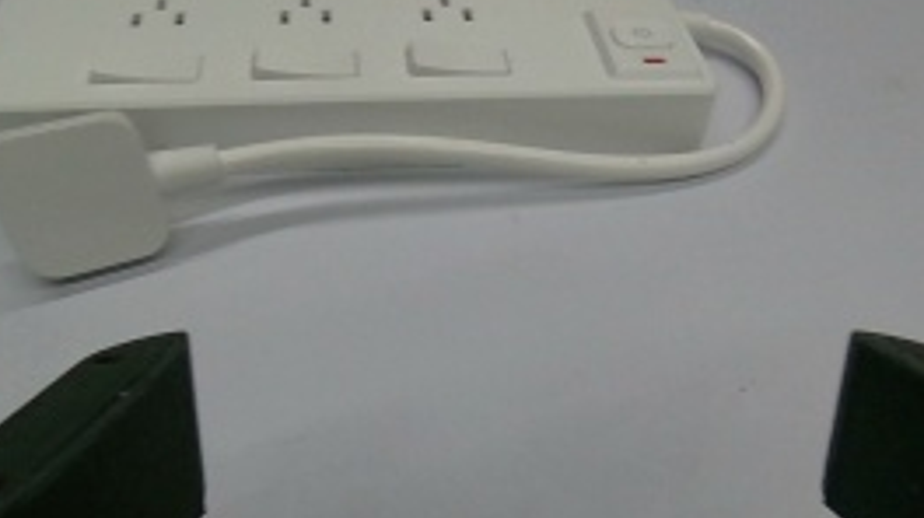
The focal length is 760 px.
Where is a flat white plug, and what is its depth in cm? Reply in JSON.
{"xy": [75, 194], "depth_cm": 18.2}
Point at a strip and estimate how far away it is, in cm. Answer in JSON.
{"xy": [337, 40], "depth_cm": 22.6}
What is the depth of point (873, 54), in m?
0.284
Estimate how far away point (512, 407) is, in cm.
17.9
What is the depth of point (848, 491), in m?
0.096
